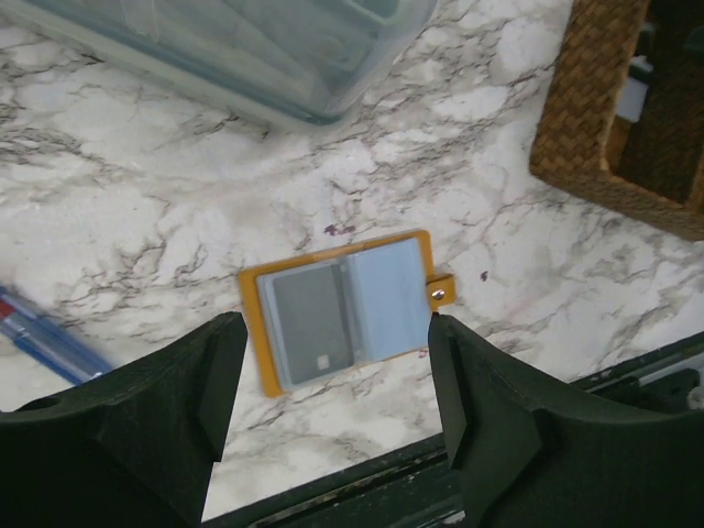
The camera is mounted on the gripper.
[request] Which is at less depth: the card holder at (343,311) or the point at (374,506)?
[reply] card holder at (343,311)
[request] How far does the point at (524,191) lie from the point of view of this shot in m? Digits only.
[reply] 0.396
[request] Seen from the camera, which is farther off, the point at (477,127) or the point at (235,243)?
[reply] point at (477,127)
